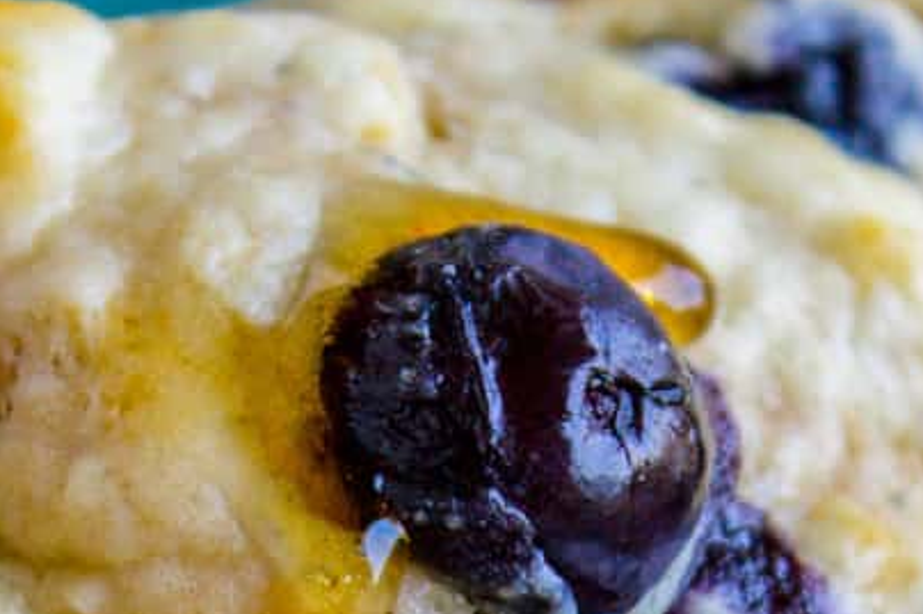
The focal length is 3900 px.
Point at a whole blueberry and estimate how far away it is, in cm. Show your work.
Location: (517, 418)
Edges: (380, 263), (659, 578)
Span in the image = √((659 − 380)² + (578 − 263)²) = 421 px
Actual span ≈ 1.6 cm
Depth = focal length × actual span / span in the image = 3900 × 1.6 / 421 = 14.8 cm
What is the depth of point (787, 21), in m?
0.177
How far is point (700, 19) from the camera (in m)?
0.178
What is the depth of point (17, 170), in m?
0.159
